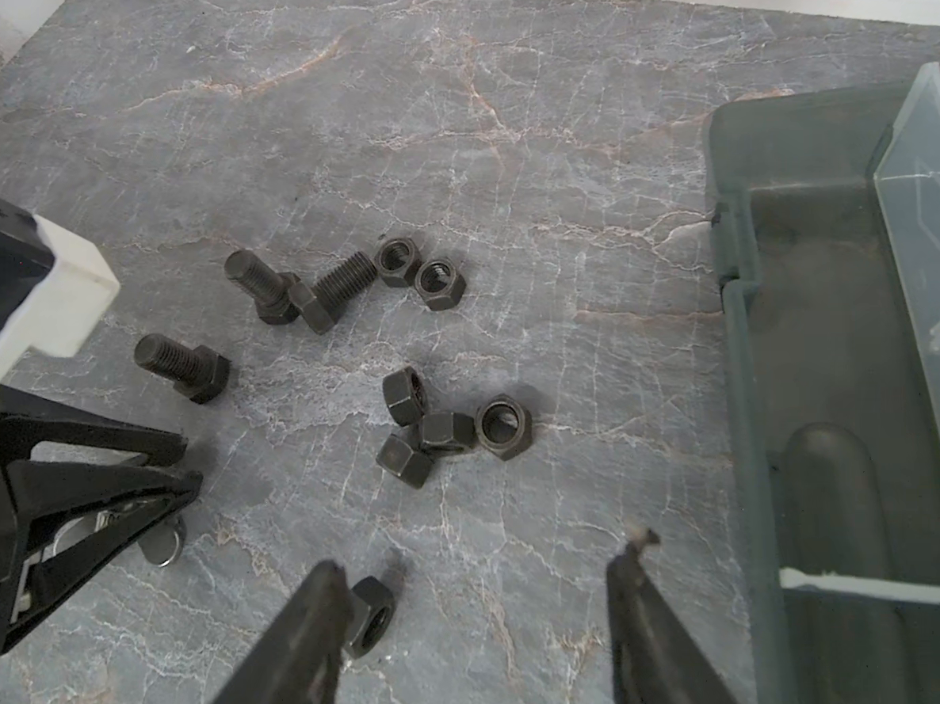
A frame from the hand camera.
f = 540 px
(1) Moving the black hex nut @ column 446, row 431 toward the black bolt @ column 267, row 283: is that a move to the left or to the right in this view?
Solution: left
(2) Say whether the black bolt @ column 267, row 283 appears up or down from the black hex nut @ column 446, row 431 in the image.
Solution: up
